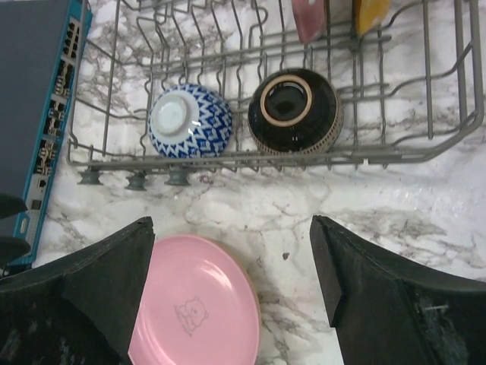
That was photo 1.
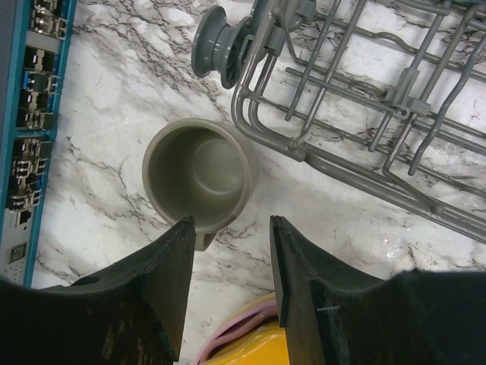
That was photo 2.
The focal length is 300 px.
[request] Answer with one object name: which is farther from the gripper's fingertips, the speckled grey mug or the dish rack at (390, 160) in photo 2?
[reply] the dish rack
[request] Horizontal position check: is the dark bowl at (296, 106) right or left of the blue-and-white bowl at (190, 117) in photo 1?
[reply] right
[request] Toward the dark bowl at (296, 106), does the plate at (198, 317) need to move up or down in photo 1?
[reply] up
